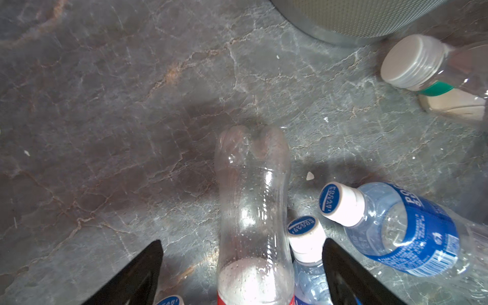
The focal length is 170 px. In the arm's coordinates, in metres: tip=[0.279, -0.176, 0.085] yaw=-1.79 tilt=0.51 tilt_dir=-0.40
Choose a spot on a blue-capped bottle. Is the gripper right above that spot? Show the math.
Blue-capped bottle: at (409, 233)
Spot straight below the gripper: (232, 209)
Error right in the picture ≈ 0.124 m
Error up in the picture ≈ -0.004 m
Picture right, in the arm's axes = (cos(yaw), sin(yaw)) = (cos(-1.79), sin(-1.79)) = (-0.217, -0.976)
Picture up, in the arm's axes = (-sin(yaw), cos(yaw)) = (0.976, -0.217)
Move = error right · picture right + error up · picture up = 0.124 · (-0.217, -0.976) + (-0.004) · (0.976, -0.217) = (-0.031, -0.120) m
Goal = tip + move = (0.279, -0.176) + (-0.031, -0.120) = (0.248, -0.296) m
Distance to move = √((-0.031)² + (-0.120)²) = 0.124 m
Lined up (within 0.02 m)? 0.124 ≥ 0.02, so no
